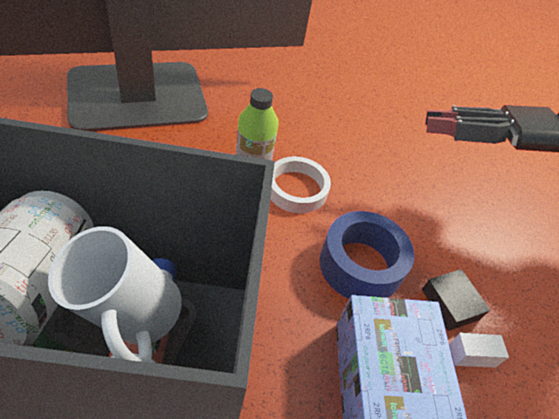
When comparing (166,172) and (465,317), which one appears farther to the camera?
(465,317)

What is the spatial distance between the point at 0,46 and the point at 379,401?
0.68 meters

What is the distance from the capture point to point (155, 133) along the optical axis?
72.6 cm

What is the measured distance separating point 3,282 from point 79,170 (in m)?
0.13

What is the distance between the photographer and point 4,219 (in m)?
0.38

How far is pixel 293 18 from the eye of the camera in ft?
2.45

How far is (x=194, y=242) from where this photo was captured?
1.620 ft

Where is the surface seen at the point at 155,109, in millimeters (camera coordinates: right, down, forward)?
(-205, -164, 747)

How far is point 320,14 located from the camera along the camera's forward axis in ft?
3.49

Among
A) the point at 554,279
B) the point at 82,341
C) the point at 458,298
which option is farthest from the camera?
the point at 554,279

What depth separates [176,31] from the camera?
707 mm

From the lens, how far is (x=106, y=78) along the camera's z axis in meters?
0.78

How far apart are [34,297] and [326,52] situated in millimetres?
784

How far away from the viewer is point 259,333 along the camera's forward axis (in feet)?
1.75

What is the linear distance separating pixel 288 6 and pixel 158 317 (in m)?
0.56

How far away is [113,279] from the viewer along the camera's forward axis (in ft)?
1.32

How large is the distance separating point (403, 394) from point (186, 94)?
0.58m

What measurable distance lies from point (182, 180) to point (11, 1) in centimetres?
41.3

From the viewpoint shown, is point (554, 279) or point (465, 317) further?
point (554, 279)

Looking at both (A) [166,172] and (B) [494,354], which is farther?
(B) [494,354]

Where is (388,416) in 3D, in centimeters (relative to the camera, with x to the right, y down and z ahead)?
(10.0, 19.1, 41.8)

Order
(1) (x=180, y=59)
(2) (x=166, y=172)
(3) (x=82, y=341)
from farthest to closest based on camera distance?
1. (1) (x=180, y=59)
2. (3) (x=82, y=341)
3. (2) (x=166, y=172)

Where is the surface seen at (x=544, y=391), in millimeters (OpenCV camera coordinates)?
(312, 214, 535)
